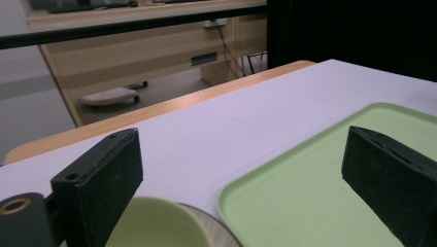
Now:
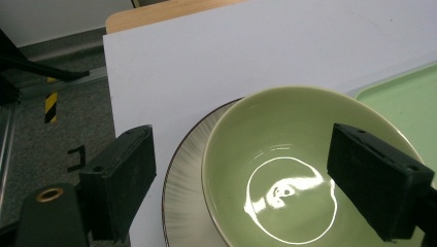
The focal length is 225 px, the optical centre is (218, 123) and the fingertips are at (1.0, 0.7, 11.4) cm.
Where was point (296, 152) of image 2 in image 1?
out of view
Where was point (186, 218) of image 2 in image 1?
out of view
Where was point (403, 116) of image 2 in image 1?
[266, 201]
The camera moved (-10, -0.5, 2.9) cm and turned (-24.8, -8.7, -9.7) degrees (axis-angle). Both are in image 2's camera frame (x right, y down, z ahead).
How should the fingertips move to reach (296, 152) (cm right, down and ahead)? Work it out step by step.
Same point in image 1: out of view, so can't triangulate
Depth ≈ 18.4 cm
Right of the camera = (x - centre x) · depth / focal length = (296 - 218) · 18.4 / 225 = 6.4 cm
Down from the camera = (y - centre y) · depth / focal length = (152 - 123) · 18.4 / 225 = 2.4 cm
Offset = (right, down, depth) - fingertips = (6.4, 2.4, 18.4) - (1.0, 0.7, 11.4) = (5.4, 1.7, 7.0) cm
Is that point where the fingertips would close? no
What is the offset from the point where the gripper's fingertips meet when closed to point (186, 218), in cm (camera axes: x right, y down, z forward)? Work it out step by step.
Same point in image 1: out of view, so can't triangulate
Depth ≈ 16.2 cm
Right of the camera = (x - centre x) · depth / focal length = (186 - 218) · 16.2 / 225 = -2.3 cm
Down from the camera = (y - centre y) · depth / focal length = (218 - 123) · 16.2 / 225 = 6.8 cm
Offset = (right, down, depth) - fingertips = (-2.3, 6.8, 16.2) - (1.0, 0.7, 11.4) = (-3.3, 6.1, 4.8) cm
Is that point where the fingertips would close? no
